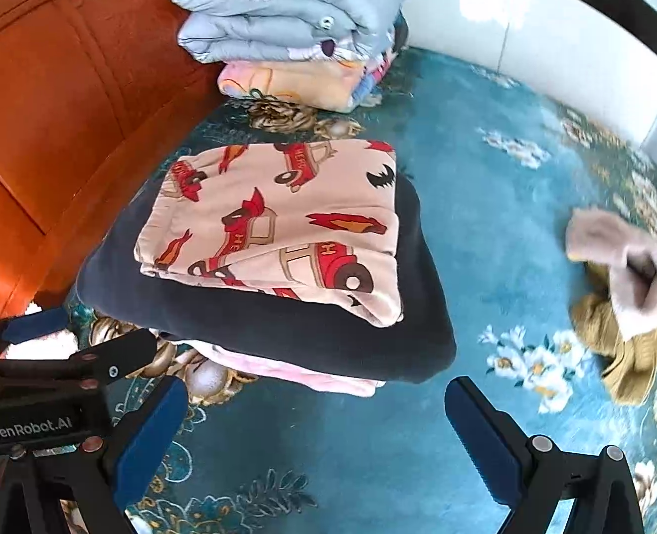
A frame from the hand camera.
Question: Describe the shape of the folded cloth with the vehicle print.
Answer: It is folded into a roughly rectangular shape with rounded corners.

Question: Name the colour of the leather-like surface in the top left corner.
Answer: It is a reddish orange-brown.

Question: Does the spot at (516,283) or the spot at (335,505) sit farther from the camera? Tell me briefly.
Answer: The farther one is the spot at (516,283).

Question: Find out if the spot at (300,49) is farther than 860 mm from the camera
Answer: no

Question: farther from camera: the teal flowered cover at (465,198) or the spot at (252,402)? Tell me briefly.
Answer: The teal flowered cover at (465,198) is the farther one.

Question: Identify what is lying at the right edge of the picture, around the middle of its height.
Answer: It is a small bunch of crumpled fabric items that look like socks, some pinkish-grey and some olive-brown.

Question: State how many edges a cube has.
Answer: Twelve edges

